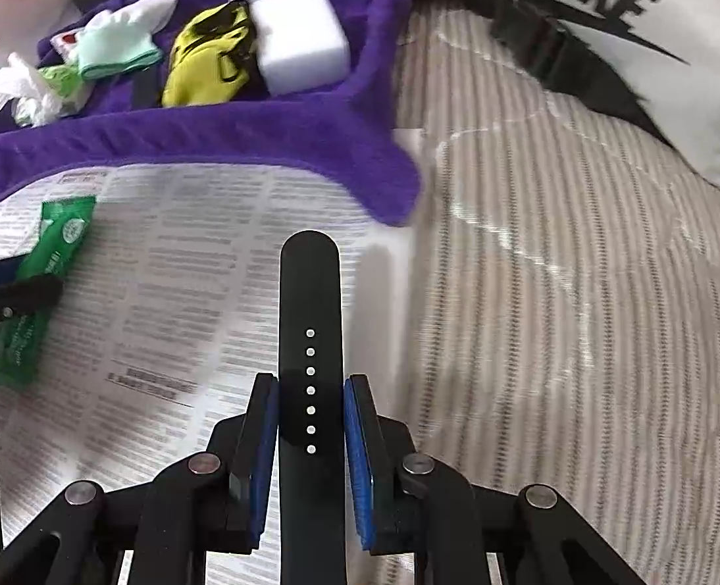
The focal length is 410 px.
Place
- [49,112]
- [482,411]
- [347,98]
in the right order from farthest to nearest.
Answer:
[49,112]
[347,98]
[482,411]

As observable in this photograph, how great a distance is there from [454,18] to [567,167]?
0.168 meters

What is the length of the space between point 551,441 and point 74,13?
60.8 cm

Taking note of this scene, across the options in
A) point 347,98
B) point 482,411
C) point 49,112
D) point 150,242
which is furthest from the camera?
point 49,112

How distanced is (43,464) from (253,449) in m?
0.150

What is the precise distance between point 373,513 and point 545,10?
293 millimetres

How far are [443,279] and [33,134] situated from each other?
0.939 ft

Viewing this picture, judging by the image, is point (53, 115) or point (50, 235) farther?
point (53, 115)

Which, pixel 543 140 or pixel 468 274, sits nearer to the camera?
pixel 468 274

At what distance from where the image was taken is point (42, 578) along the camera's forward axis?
0.041 metres

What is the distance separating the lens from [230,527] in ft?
0.213

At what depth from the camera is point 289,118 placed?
17.4 cm

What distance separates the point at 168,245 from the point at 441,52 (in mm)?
220

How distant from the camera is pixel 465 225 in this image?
0.599 feet

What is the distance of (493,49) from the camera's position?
0.798 ft

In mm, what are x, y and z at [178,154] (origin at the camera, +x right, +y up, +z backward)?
(-103, 80, -206)

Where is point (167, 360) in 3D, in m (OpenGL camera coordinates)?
(-0.084, -0.031, -0.162)

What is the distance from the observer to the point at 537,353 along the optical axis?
0.509 feet

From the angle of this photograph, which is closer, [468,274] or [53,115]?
[468,274]

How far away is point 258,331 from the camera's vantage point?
166 mm

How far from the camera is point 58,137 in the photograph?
0.655ft

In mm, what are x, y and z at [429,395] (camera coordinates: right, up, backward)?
(27, -40, -151)

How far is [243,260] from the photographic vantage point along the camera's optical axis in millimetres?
181
